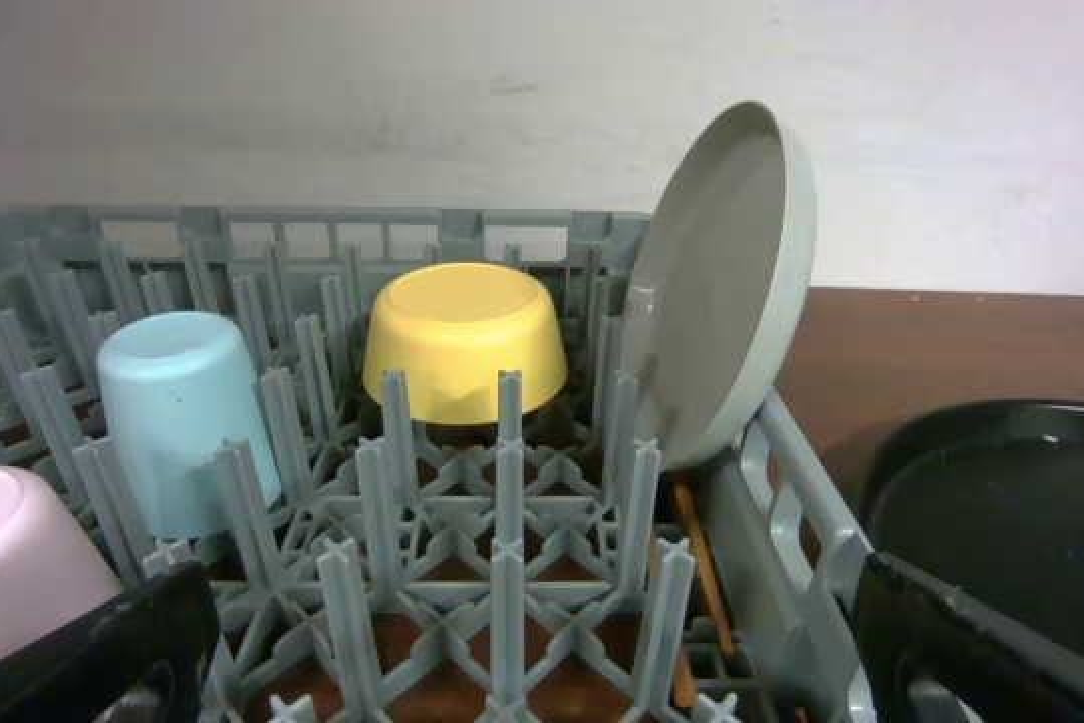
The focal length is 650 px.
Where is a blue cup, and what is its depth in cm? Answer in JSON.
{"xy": [173, 362], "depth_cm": 26.1}
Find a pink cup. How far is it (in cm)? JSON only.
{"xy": [5, 573], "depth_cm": 17.7}
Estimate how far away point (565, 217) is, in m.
0.475
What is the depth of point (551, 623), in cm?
27.2
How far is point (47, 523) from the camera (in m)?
0.190
